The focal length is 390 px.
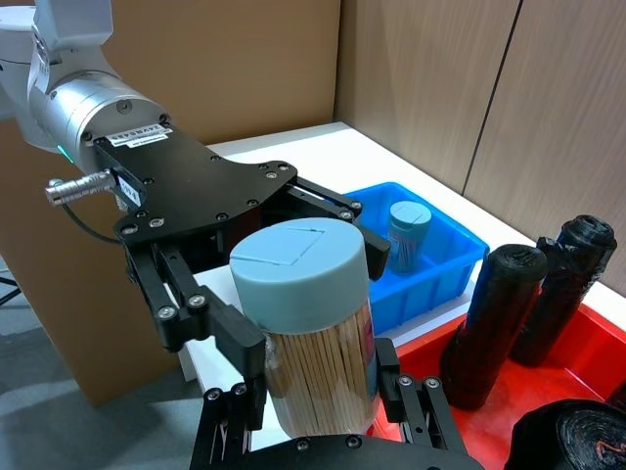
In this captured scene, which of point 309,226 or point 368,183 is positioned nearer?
point 309,226

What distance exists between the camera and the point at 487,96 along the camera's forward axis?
0.56m

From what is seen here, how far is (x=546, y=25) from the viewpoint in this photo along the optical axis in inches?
18.50

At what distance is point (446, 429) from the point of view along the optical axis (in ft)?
0.40

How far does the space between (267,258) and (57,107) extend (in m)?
0.17

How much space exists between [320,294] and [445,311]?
37.1cm

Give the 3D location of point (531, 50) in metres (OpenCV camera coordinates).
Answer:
(0.285, -0.239, 0.493)

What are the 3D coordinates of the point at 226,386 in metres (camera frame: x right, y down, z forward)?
(-0.079, 0.141, 0.359)

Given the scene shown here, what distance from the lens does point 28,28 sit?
9.06 inches

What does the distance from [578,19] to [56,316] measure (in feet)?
3.27

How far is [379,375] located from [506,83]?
0.53 m

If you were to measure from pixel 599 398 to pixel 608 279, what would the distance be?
19.7 centimetres

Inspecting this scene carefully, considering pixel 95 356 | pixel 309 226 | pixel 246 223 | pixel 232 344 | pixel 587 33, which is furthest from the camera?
pixel 95 356

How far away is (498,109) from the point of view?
556 millimetres

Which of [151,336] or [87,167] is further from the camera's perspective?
[151,336]

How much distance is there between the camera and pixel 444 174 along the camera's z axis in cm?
68.3

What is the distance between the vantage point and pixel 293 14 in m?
0.73

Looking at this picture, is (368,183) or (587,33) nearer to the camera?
(587,33)

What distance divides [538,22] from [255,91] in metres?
0.50

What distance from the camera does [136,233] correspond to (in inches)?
5.69

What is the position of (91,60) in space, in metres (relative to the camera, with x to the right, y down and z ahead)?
(-0.127, -0.102, 0.221)

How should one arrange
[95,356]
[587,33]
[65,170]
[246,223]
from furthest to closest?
1. [95,356]
2. [65,170]
3. [587,33]
4. [246,223]

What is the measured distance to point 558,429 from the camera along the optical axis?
0.570ft
